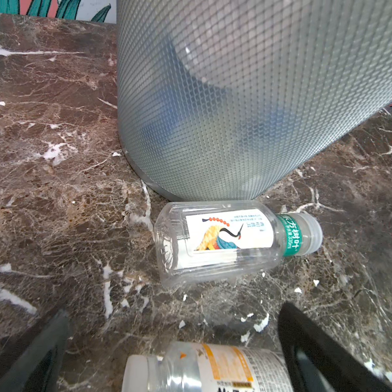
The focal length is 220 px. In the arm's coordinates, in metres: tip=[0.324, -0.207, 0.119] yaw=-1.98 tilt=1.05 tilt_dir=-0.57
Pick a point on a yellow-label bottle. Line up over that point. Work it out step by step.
Yellow-label bottle: at (207, 370)
Where the gripper would land: (135, 327)
Error right in the picture ~ 0.037 m
Error up in the picture ~ -0.023 m
Picture right, in the arm's axes = (cos(yaw), sin(yaw)) = (cos(-1.98), sin(-1.98)) = (-0.398, -0.917)
Picture up, in the arm's axes = (-sin(yaw), cos(yaw)) = (0.917, -0.398)
Move = error right * picture right + error up * picture up = 0.037 * (-0.398, -0.917) + (-0.023) * (0.917, -0.398) = (-0.036, -0.025) m
Goal = tip + move = (0.324, -0.207) + (-0.036, -0.025) = (0.288, -0.232) m
Length of the move = sqrt((-0.036)**2 + (-0.025)**2) = 0.044 m
Lined up before the move (within 0.02 m)? 0.044 >= 0.02, so no
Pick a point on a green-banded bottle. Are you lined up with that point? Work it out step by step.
Green-banded bottle: at (231, 241)
Where the gripper would land: (135, 327)
Error right in the picture ~ 0.061 m
Error up in the picture ~ 0.052 m
Picture right, in the arm's axes = (cos(yaw), sin(yaw)) = (cos(-1.98), sin(-1.98)) = (-0.398, -0.917)
Picture up, in the arm's axes = (-sin(yaw), cos(yaw)) = (0.917, -0.398)
Move = error right * picture right + error up * picture up = 0.061 * (-0.398, -0.917) + 0.052 * (0.917, -0.398) = (0.023, -0.077) m
Goal = tip + move = (0.324, -0.207) + (0.023, -0.077) = (0.347, -0.284) m
Length of the move = sqrt(0.023**2 + (-0.077)**2) = 0.080 m
Lined up (within 0.02 m)? 0.080 >= 0.02, so no
